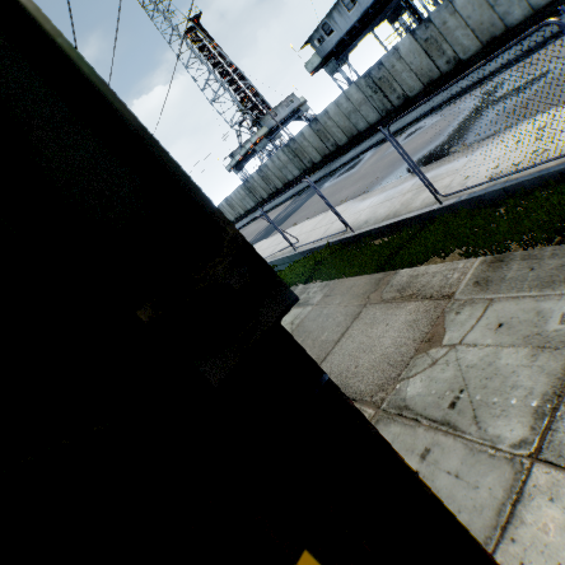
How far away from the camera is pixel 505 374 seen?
448 cm

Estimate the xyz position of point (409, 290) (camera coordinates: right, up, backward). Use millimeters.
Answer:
(2171, -99, -7217)

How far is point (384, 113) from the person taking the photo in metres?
24.8

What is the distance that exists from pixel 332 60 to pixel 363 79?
7996 millimetres

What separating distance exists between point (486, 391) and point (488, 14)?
64.3 feet

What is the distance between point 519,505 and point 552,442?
593 mm

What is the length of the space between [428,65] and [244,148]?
36367mm

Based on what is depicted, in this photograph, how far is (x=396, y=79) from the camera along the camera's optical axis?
22503 mm

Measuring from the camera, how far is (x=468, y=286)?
20.0 feet

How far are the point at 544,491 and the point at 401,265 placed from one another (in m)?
5.41

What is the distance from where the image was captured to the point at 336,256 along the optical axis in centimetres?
1171

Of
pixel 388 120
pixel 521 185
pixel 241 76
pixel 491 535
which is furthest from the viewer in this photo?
pixel 241 76

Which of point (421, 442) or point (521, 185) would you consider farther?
point (521, 185)

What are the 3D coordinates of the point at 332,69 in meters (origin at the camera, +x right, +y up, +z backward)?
(4.01, 16.96, -30.74)

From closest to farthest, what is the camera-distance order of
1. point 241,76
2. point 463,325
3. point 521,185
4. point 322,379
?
1. point 322,379
2. point 463,325
3. point 521,185
4. point 241,76

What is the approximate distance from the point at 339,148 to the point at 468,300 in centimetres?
2603

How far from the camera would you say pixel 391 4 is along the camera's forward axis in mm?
24205

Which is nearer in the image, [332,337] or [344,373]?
[344,373]

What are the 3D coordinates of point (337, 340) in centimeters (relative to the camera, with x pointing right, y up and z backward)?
(100, -101, -766)

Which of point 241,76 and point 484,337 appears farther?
point 241,76

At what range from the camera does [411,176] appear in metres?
12.5

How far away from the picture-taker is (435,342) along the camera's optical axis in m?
5.66

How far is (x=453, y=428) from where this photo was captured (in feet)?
14.6
